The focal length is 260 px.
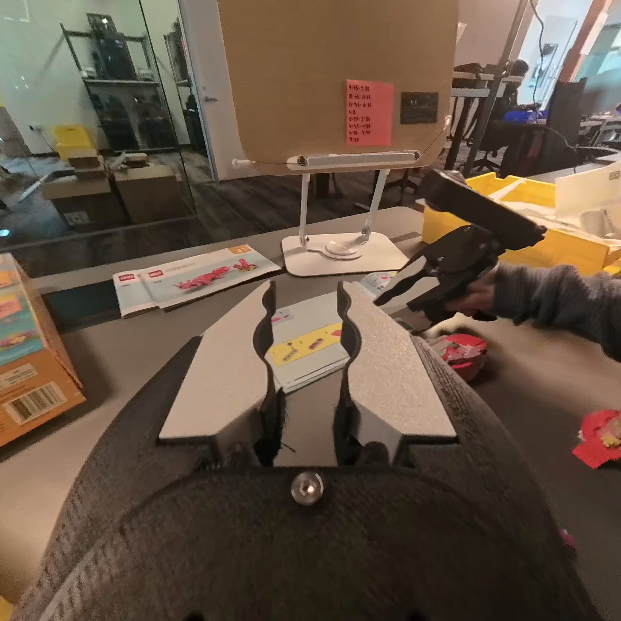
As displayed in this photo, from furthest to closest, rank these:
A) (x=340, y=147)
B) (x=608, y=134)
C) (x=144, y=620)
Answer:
1. (x=608, y=134)
2. (x=340, y=147)
3. (x=144, y=620)

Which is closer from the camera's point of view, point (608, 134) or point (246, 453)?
point (246, 453)

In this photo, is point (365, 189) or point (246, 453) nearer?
point (246, 453)

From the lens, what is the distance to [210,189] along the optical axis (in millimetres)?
3353

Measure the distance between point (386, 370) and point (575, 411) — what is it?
299mm

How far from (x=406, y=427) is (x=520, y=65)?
4429 millimetres

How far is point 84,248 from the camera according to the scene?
2.00 metres

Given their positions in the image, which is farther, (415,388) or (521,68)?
(521,68)

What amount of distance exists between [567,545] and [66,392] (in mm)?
402

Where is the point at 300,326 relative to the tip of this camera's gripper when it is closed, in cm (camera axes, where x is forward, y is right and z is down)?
(18.5, -1.3, 3.6)

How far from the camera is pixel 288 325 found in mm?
339

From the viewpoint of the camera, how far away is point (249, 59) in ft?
1.03

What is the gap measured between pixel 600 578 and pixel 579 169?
1.49 m

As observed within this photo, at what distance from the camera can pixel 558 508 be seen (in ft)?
0.63

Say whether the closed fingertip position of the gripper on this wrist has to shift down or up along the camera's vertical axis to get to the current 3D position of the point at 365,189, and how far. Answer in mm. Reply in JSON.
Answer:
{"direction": "up", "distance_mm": 1463}

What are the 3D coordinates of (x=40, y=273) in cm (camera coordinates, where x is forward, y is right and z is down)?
(172.0, -178.4, -24.4)

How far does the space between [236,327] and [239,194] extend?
3.49 meters

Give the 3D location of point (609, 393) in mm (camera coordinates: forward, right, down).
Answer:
(268, 307, 86)

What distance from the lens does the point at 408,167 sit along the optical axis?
16.82 inches

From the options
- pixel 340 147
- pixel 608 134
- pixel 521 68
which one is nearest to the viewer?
pixel 340 147

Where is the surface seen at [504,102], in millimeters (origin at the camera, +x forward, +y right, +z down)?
(2994, 2228, -2392)

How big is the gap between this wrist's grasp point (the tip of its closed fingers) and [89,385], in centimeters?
26.9

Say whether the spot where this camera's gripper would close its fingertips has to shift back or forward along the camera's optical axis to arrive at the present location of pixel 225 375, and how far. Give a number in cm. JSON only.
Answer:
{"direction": "back", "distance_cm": 7.3}

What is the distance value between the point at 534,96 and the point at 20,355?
21.455ft

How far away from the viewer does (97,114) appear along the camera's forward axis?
411.6 centimetres

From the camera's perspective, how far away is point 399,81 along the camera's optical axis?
381mm

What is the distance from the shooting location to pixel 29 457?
0.694ft
